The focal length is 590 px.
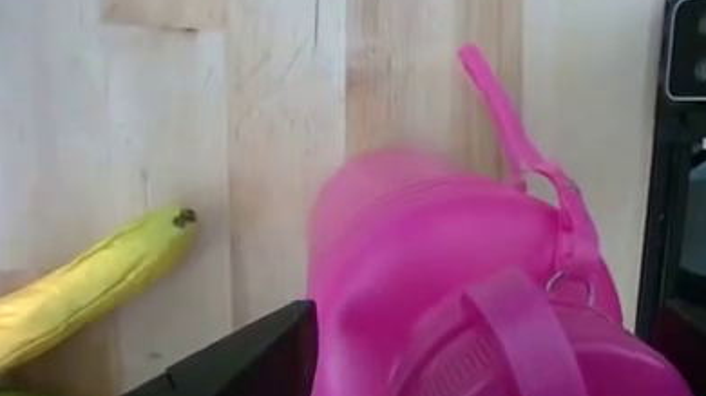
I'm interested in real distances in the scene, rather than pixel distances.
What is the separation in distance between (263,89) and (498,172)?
4.07 inches

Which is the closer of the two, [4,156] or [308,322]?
[308,322]

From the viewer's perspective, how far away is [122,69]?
0.23 meters

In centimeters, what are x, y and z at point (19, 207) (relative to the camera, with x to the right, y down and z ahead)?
(-12.4, 0.4, 23.9)

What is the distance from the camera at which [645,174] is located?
0.839ft

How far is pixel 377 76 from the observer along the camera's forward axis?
0.792 feet

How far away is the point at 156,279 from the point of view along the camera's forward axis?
24.7 centimetres

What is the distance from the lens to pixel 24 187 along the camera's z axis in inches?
9.39

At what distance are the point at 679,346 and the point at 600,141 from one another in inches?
7.03

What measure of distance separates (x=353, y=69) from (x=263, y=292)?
0.325 ft

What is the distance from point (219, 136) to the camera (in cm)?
24.1

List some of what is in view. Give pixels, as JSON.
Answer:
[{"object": "pink bottle", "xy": [507, 377]}]

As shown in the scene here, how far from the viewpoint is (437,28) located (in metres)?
0.24

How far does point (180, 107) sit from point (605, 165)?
181 mm

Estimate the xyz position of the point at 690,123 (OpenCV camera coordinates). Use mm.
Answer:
(144, -32, 234)

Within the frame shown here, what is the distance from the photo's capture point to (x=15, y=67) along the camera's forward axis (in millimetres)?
232

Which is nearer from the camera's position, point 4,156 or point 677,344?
point 677,344

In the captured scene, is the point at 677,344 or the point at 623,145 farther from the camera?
the point at 623,145
